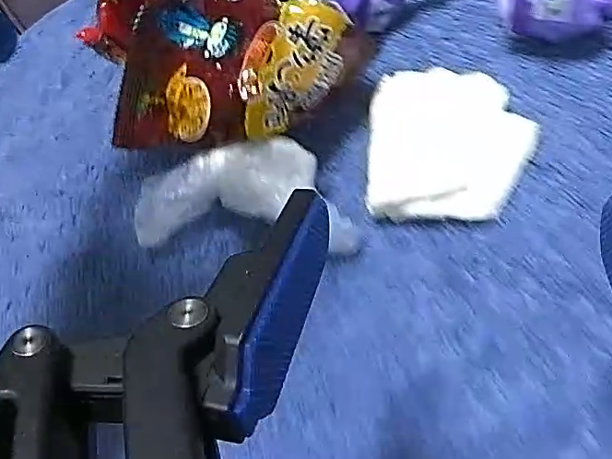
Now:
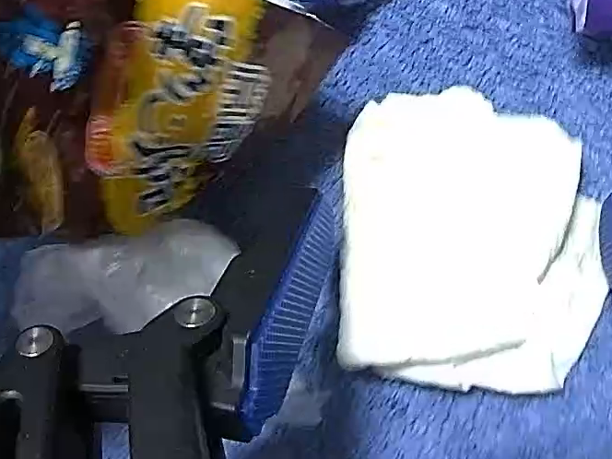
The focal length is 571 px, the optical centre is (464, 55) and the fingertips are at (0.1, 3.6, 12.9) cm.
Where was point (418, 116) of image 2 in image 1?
[415, 80]
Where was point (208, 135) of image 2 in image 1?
[308, 89]
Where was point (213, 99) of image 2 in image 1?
[315, 69]
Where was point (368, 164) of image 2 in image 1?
[387, 109]
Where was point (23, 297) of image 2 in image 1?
[147, 192]
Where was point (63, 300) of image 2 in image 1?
[183, 192]
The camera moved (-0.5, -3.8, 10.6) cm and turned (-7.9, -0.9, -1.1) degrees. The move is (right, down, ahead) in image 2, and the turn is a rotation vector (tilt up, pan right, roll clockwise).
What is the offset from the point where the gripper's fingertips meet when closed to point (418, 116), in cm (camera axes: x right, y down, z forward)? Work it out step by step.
Same point in image 1: (415, 80)
Lens distortion: small
Corrected for the turn = (415, 80) rotated by (7.9, 0.9, 1.1) degrees = (424, 0)
Disparity in y = 0 - 116 = -116 px
Pixels from centre = 0 - 55 = -55 px
Depth = (focal length * move down - pixels from centre * move ahead) / disparity = (571 * (-3.8) - (-55) * 10.6) / (-116) = (-2169.8 - (-583)) / (-116) = -1586.8 / (-116) = 13.7 cm
Right of the camera = (x - centre x) * depth / focal length = (418 - 464) * 13.7 / 571 = -1.1 cm
Down from the camera = (y - centre y) * depth / focal length = (116 - 55) * 13.7 / 571 = 1.5 cm
From the fingertips = (right, down, depth) - fingertips = (-1.1, 1.5, 13.7) - (0.1, 3.6, 12.9) = (-1.2, -2.1, 0.8) cm
Would the fingertips close on that exact spot? no
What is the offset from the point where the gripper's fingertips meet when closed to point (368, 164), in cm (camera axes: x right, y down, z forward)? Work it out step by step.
Same point in image 1: (387, 109)
Lens distortion: small
Corrected for the turn = (387, 109) rotated by (7.9, 0.9, 1.1) degrees = (396, 29)
Disparity in y = 29 - 164 = -135 px
Pixels from centre = 29 - 55 = -26 px
Depth = (focal length * move down - pixels from centre * move ahead) / disparity = (571 * (-3.8) - (-26) * 10.6) / (-135) = (-2169.8 - (-275.6)) / (-135) = -1894.2 / (-135) = 14.0 cm
Right of the camera = (x - centre x) * depth / focal length = (368 - 464) * 14.0 / 571 = -2.4 cm
Down from the camera = (y - centre y) * depth / focal length = (164 - 55) * 14.0 / 571 = 2.7 cm
From the fingertips = (right, down, depth) - fingertips = (-2.4, 2.7, 14.0) - (0.1, 3.6, 12.9) = (-2.5, -0.9, 1.1) cm
Would the fingertips close on that exact spot? maybe
